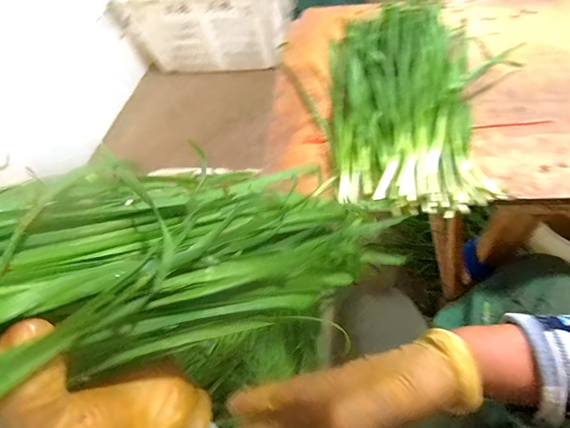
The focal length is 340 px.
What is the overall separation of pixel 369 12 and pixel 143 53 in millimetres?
1369

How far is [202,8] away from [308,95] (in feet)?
3.76

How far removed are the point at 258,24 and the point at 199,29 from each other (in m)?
0.30

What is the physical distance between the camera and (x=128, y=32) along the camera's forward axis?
5.139 ft

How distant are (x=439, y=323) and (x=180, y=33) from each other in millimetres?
1592

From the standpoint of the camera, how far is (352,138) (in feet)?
1.46

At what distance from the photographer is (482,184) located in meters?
0.40

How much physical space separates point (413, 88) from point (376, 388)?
15.08 inches

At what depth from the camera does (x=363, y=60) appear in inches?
20.71

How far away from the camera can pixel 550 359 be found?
239 mm

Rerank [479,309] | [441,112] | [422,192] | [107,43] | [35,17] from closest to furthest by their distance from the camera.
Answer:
1. [422,192]
2. [441,112]
3. [479,309]
4. [35,17]
5. [107,43]

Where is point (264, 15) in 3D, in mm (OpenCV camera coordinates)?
(-75, -807, 1398)

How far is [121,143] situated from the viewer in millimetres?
1425

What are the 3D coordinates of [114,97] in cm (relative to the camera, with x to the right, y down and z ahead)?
(-71.9, -50.3, 154.3)

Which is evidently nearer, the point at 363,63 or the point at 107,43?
the point at 363,63

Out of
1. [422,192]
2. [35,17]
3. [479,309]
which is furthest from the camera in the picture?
[35,17]

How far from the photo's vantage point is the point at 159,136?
147.5 cm

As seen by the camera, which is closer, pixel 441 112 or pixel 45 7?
pixel 441 112

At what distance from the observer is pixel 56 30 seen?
1.39 meters

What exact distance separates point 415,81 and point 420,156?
0.13m

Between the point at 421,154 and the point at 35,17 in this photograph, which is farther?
the point at 35,17

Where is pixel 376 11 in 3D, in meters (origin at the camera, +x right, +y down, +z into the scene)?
(0.170, -0.370, 0.610)

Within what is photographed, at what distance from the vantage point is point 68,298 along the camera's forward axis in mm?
161
